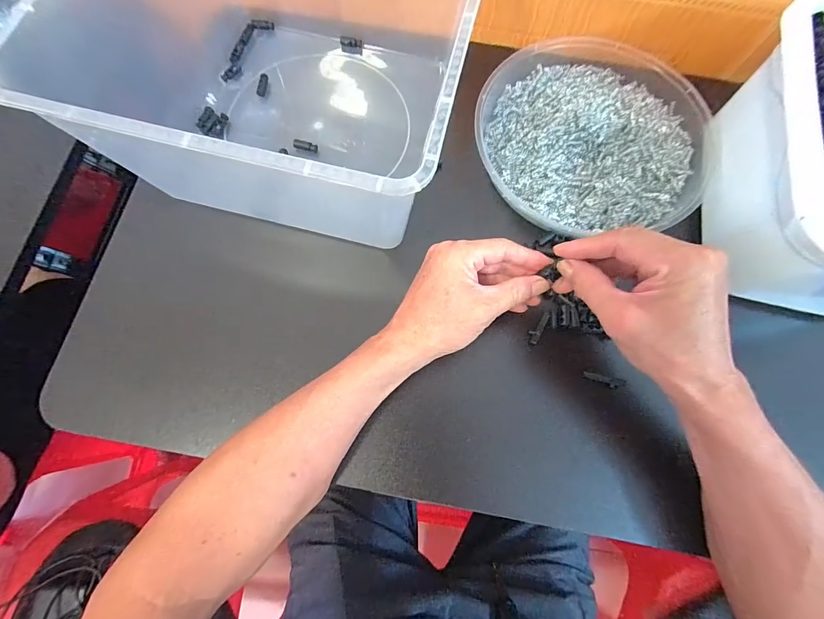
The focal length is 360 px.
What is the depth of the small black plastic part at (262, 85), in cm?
39.4
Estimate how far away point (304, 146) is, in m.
0.370
